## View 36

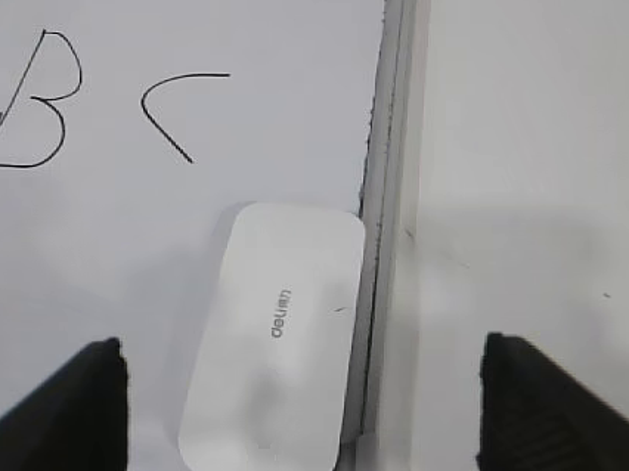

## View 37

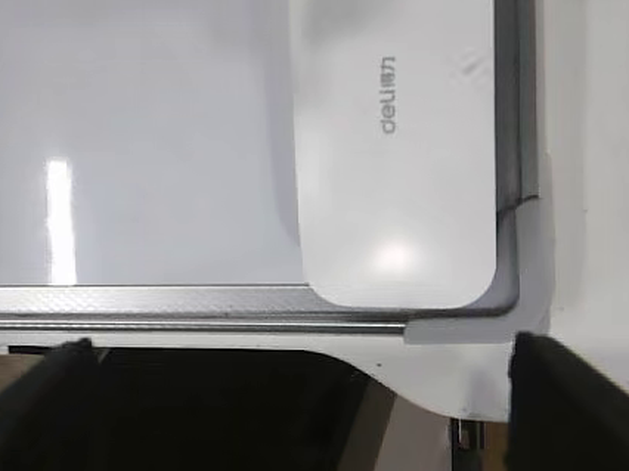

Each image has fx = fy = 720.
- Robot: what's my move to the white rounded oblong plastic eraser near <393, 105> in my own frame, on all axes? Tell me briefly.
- You'd move 3.0 cm to the right, 1.8 cm up and 11.4 cm forward.
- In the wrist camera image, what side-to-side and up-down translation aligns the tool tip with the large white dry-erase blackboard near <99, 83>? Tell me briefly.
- 7.3 cm to the left and 1.1 cm up, roughly.
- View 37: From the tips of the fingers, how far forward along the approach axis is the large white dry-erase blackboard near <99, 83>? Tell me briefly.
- 17.7 cm along the approach axis.
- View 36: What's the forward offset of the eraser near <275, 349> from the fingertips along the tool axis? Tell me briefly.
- About 15.0 cm, forward only.
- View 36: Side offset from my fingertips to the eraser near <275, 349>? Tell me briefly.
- 0.8 cm to the left, more or less.
